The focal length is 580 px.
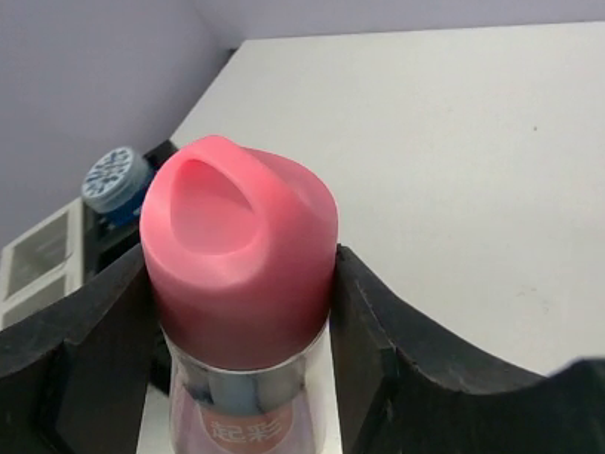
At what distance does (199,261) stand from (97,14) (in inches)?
29.87

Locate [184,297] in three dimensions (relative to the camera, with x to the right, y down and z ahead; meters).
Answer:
(-0.023, 0.014, 0.115)

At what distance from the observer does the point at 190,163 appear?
0.387 ft

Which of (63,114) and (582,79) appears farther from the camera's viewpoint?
(63,114)

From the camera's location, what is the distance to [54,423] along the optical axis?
3.03 inches

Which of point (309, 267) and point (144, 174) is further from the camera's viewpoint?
point (144, 174)

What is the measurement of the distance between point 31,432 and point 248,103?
739 millimetres

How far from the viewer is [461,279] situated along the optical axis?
48.0cm

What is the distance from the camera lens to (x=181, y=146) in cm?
79.5

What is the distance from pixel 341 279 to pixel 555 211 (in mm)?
406

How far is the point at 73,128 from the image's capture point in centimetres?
76.0

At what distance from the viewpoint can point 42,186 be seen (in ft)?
2.428

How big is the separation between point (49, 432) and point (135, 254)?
6.1 centimetres

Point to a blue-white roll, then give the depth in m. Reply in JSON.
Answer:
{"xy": [116, 183], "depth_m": 0.491}

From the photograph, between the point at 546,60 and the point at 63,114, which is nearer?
the point at 546,60

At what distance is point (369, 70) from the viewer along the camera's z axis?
0.702 metres

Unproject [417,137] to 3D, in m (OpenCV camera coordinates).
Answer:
(0.116, -0.092, 0.597)

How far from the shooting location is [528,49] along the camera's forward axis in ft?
1.966
